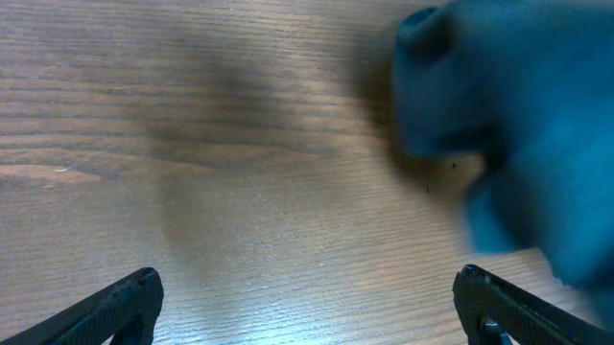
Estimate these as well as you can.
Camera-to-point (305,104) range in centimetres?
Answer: Around 26.5 centimetres.
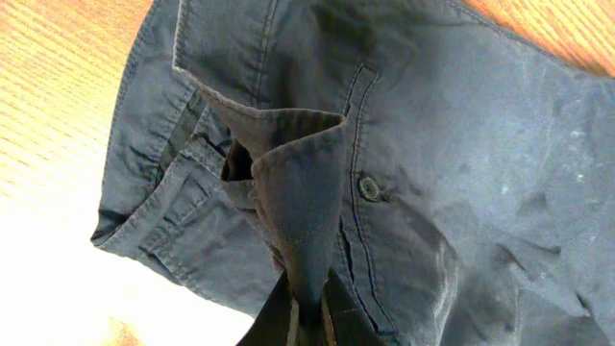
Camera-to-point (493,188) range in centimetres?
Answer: Around 24.4 centimetres.
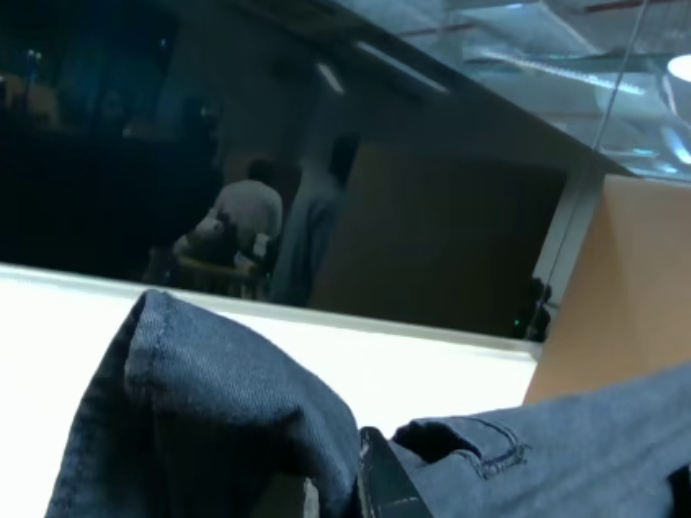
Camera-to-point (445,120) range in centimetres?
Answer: Around 89.3 centimetres.
